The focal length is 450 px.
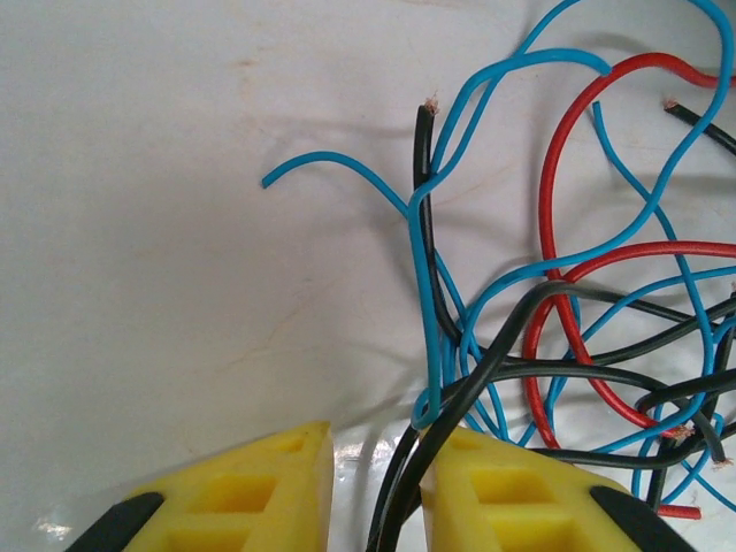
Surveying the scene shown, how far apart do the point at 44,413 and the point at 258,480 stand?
4.5 centimetres

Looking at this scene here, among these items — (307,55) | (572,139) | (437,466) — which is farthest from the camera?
(572,139)

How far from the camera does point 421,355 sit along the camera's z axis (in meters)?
0.110

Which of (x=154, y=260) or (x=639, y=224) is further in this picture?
(x=639, y=224)

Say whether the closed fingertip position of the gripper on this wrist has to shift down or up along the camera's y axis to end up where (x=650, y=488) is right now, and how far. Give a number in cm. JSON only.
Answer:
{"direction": "down", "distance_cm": 2.6}

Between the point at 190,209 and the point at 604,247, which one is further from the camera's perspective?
the point at 604,247

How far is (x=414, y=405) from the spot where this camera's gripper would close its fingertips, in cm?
1.9

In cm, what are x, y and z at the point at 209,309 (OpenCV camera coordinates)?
(-3.2, 0.7, 9.2)

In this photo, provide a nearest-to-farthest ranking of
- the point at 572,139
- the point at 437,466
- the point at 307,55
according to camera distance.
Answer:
the point at 437,466 → the point at 307,55 → the point at 572,139

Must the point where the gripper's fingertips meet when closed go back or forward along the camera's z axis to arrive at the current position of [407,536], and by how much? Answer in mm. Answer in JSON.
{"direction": "forward", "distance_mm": 20}

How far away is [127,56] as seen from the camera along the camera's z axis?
0.082m

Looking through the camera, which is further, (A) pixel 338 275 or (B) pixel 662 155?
(B) pixel 662 155

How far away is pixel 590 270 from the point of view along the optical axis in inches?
4.61

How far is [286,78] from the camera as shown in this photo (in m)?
0.092

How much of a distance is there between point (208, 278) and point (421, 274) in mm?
44

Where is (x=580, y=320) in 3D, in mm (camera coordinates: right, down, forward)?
(58, 12, 124)

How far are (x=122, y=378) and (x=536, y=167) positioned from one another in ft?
0.352

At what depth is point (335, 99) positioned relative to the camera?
9.6 cm

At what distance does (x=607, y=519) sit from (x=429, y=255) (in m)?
0.059

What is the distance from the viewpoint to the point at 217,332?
9.3cm

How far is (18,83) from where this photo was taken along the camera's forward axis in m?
0.076

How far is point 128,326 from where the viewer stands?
86mm

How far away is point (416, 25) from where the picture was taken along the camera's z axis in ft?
0.331

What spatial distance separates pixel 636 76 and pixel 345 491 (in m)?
0.136

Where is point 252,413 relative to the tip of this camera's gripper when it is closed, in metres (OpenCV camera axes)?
(-0.027, -0.005, 0.004)

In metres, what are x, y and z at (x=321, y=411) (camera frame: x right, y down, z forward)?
(-0.011, 0.031, 0.103)
